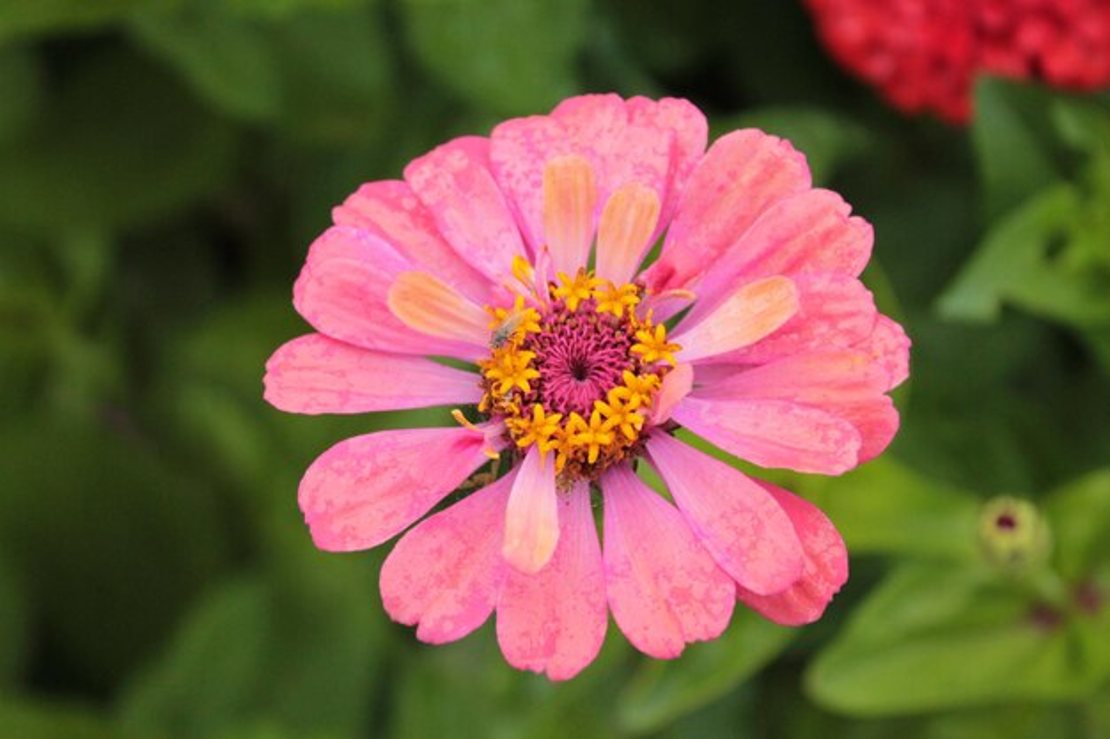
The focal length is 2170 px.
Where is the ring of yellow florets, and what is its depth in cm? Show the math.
Position in the image: (609, 396)
Opposite edges: (568, 482), (580, 270)
Span in the image = √((580 - 568)² + (482 - 270)²) = 212 px
Physical span ≈ 2.3 cm
Depth = focal length × physical span / span in the image = 2170 × 2.3 / 212 = 23.5 cm
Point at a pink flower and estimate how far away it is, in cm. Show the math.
Position in the image: (591, 378)
Opposite edges: (277, 404), (894, 325)
Span in the image = √((894 - 277)² + (404 - 325)²) = 622 px
Physical span ≈ 6.6 cm
Depth = focal length × physical span / span in the image = 2170 × 6.6 / 622 = 23.0 cm
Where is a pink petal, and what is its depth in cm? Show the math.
Position in the image: (360, 380)
Opposite edges: (266, 373), (481, 392)
Span in the image = √((481 - 266)² + (392 - 373)²) = 216 px
Physical span ≈ 2.3 cm
Depth = focal length × physical span / span in the image = 2170 × 2.3 / 216 = 23.1 cm
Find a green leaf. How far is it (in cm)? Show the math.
Position in the image: (945, 647)
Opposite edges: (811, 665), (1077, 644)
Span in the image = √((1077 - 811)² + (665 - 644)²) = 267 px
Physical span ≈ 3.6 cm
Depth = focal length × physical span / span in the image = 2170 × 3.6 / 267 = 29.3 cm
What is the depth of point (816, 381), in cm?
22.1
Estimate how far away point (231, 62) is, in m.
0.353
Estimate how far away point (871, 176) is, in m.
0.366
